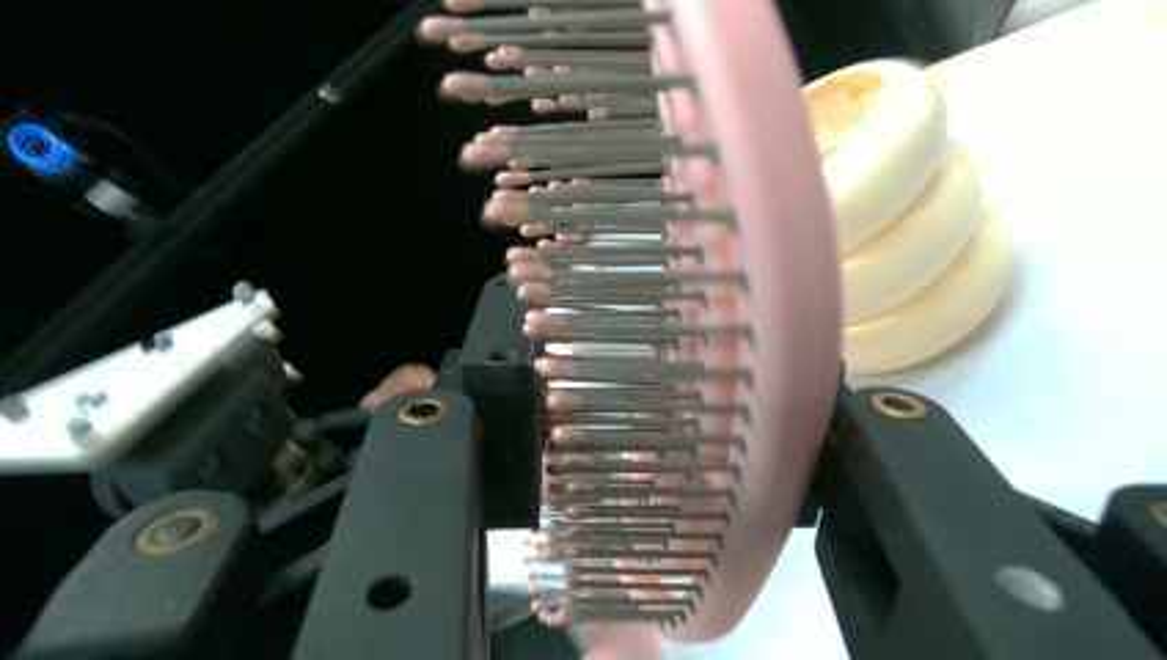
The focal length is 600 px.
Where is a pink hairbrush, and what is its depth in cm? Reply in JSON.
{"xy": [692, 507], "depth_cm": 8.4}
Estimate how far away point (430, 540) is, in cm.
5.5
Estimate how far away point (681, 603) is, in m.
0.093
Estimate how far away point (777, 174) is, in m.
0.064
